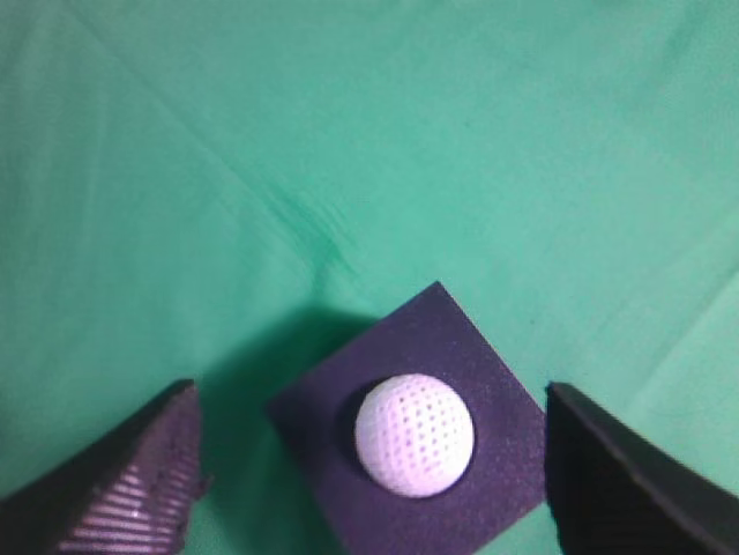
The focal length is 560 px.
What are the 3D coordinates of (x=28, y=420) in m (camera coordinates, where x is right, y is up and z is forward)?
(-0.183, -0.087, 0.305)

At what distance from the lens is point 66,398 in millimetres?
307

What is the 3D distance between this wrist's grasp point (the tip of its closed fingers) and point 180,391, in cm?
3.8

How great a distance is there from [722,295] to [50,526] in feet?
1.063

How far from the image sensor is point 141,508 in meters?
0.087

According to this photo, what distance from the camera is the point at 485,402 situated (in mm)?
206

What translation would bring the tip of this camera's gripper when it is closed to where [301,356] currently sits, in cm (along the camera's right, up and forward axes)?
(-3.6, -2.8, 18.1)

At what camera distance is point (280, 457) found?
28.6cm

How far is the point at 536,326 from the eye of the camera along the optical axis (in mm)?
305

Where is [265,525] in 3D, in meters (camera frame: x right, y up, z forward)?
(-0.052, -0.130, 0.276)

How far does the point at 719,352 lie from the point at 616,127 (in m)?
0.138

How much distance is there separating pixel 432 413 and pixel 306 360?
0.404 ft

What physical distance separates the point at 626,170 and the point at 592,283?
7.2 cm

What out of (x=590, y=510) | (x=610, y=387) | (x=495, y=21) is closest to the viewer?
(x=590, y=510)

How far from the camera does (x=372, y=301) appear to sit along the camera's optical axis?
0.309 metres

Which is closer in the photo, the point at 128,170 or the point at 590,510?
the point at 590,510

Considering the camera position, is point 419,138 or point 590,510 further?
point 419,138

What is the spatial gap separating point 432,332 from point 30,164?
278 mm

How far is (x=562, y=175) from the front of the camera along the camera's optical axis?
1.086 ft

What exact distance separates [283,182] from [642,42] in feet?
0.793

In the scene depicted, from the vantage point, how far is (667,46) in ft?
1.183

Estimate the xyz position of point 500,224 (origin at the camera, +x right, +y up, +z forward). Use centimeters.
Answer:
(7.3, 1.8, 32.3)

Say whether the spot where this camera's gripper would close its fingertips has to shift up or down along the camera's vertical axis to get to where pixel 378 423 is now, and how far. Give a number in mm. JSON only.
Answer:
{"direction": "down", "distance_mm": 31}

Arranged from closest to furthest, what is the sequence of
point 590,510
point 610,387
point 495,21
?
point 590,510, point 610,387, point 495,21

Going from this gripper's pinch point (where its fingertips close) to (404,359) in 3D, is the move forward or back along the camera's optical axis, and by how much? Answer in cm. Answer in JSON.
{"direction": "forward", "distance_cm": 9.5}

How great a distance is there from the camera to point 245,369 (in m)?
0.303
